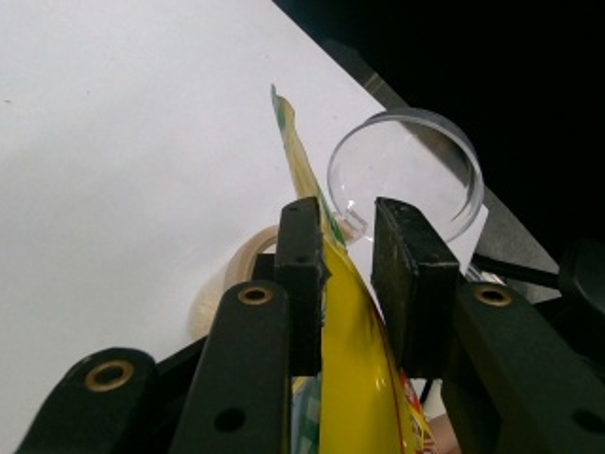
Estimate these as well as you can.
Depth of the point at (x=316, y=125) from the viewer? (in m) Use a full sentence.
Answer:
The estimated depth of the point at (x=316, y=125) from the camera is 0.404 m.
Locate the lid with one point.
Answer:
(x=416, y=171)
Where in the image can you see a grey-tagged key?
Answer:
I can't find the grey-tagged key in this picture.
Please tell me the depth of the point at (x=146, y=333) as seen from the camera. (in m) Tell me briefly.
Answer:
The camera depth at the point at (x=146, y=333) is 0.263 m.
